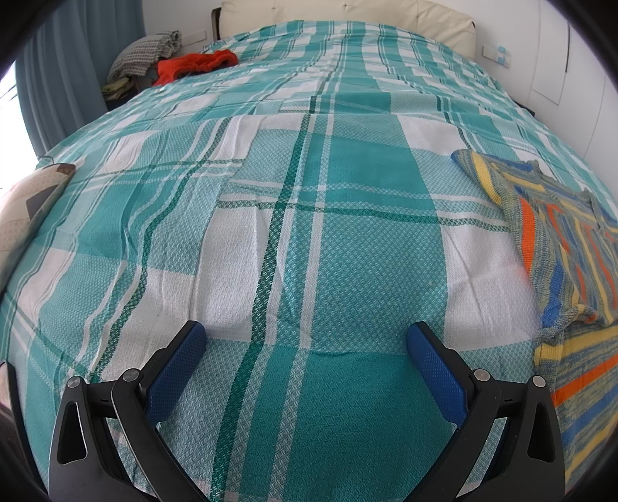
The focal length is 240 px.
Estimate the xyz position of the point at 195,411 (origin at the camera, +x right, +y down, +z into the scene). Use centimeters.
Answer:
(-4.4, 6.2, 7.2)

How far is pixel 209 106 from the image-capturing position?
0.274 m

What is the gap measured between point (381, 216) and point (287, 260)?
5.8 cm

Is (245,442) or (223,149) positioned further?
(223,149)

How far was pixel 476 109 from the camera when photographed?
256 millimetres

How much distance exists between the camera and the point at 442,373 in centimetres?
6.2

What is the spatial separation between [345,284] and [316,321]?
2.1 centimetres

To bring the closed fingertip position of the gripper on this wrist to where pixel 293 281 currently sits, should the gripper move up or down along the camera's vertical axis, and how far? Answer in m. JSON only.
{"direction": "up", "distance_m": 0.023}

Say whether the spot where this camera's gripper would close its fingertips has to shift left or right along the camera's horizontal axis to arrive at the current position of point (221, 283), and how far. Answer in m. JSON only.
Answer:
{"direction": "left", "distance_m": 0.039}

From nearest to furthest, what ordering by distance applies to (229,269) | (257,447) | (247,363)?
1. (257,447)
2. (247,363)
3. (229,269)

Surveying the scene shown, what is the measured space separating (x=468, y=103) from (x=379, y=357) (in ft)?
1.352

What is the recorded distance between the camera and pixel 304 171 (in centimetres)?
15.2

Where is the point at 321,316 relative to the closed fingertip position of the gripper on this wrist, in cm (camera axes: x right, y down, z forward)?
(0.7, -1.0, -3.5)

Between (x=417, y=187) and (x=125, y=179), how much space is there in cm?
24.0

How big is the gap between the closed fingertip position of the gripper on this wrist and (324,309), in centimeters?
3.7

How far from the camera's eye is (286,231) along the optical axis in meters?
0.121

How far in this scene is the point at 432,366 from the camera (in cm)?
7.0

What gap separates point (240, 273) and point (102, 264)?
0.102 meters

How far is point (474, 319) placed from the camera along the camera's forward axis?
0.297 ft

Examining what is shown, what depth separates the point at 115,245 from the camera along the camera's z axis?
0.120m

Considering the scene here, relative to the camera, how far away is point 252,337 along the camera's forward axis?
0.091 m

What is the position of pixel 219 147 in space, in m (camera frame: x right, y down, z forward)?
(-0.071, -0.090, 0.174)

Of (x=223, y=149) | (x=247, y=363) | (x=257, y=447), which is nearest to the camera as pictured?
(x=257, y=447)

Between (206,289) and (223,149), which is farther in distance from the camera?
(223,149)

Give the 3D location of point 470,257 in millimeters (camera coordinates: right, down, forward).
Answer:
(91, 1, 109)

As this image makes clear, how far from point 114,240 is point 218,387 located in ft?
0.397

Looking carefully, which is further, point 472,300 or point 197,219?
point 197,219
